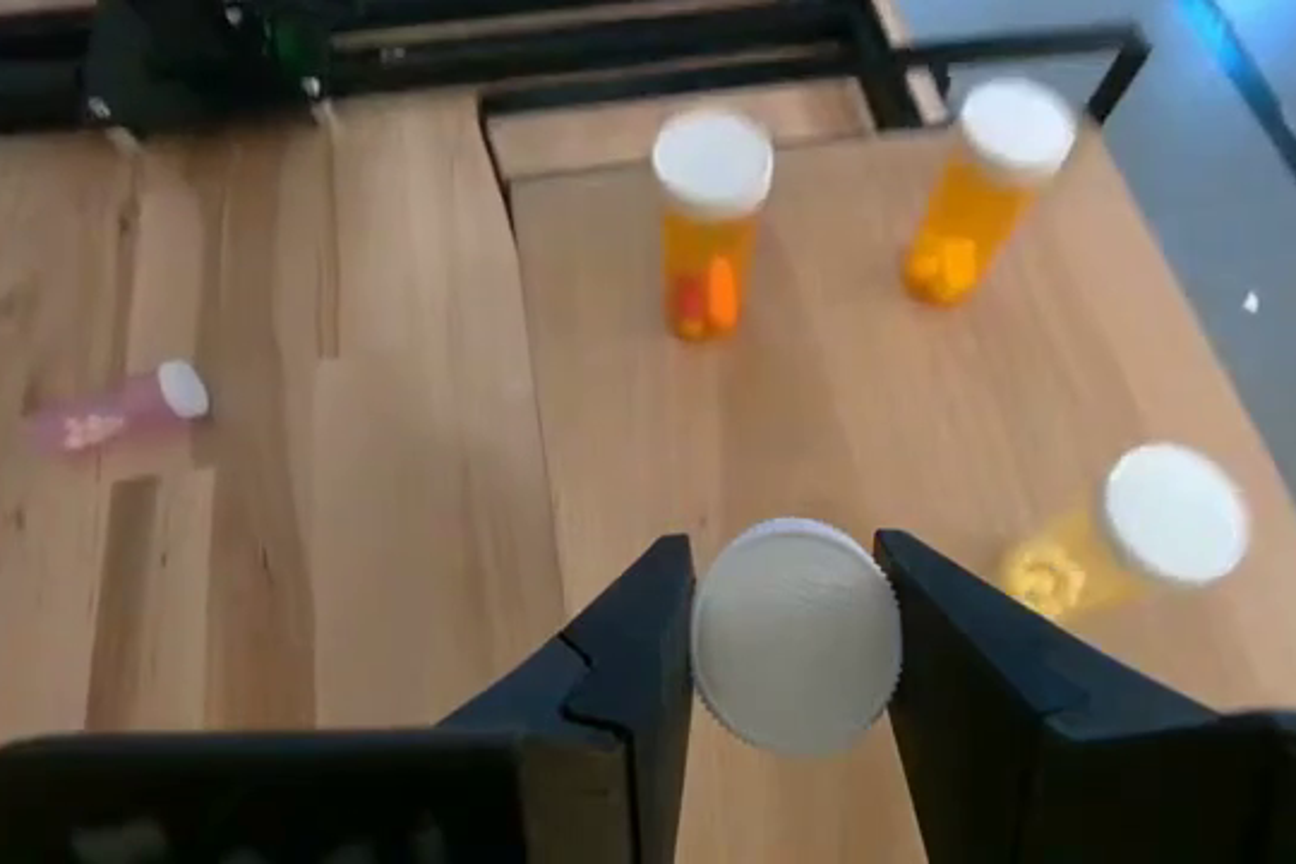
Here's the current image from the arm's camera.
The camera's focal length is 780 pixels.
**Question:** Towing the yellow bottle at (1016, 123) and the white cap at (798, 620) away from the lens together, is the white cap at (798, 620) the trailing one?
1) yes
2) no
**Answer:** 1

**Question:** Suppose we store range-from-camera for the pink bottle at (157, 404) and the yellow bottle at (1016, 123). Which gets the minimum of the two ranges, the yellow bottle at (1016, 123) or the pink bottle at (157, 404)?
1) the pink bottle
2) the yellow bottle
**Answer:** 2

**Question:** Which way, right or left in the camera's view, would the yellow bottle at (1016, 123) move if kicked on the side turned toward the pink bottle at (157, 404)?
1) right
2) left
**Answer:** 1

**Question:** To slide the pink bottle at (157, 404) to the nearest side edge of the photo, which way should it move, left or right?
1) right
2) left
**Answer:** 2

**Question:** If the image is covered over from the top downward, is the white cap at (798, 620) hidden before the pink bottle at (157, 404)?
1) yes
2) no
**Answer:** 2

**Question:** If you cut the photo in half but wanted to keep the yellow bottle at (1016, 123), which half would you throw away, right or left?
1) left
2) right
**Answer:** 1

